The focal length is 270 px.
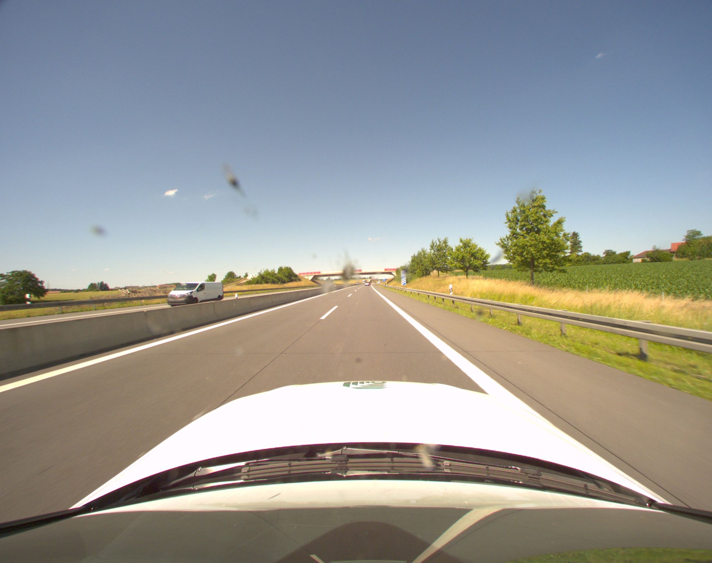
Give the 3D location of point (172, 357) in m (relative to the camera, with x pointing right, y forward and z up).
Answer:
(-3.97, 5.60, -1.61)

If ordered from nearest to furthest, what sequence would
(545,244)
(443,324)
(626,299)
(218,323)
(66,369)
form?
(66,369)
(443,324)
(218,323)
(626,299)
(545,244)

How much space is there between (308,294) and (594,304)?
956 inches

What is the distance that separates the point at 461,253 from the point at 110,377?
36.0 m

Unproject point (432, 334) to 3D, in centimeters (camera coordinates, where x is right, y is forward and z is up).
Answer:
(207, 773, -156)

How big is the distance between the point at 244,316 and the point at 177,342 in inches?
216

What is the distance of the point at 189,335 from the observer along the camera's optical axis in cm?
797

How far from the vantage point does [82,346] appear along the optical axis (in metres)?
5.96

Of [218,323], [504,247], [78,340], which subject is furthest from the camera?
[504,247]

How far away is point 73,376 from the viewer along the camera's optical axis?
4.57 metres

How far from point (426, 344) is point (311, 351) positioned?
272 cm

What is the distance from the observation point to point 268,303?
17.4 m

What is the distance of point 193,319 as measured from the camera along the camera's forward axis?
992cm

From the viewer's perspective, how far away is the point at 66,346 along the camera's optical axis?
5.69 meters

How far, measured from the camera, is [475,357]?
517cm

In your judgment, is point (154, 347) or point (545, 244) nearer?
point (154, 347)

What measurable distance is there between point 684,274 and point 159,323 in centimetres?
5451

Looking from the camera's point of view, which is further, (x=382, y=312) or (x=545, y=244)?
(x=545, y=244)

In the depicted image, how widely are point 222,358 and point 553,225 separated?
23.3 meters

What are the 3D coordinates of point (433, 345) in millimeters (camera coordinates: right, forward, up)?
(1758, 6428, -1549)

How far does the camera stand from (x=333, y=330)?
840 cm

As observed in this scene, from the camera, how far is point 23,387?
13.7ft

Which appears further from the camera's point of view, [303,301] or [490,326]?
[303,301]
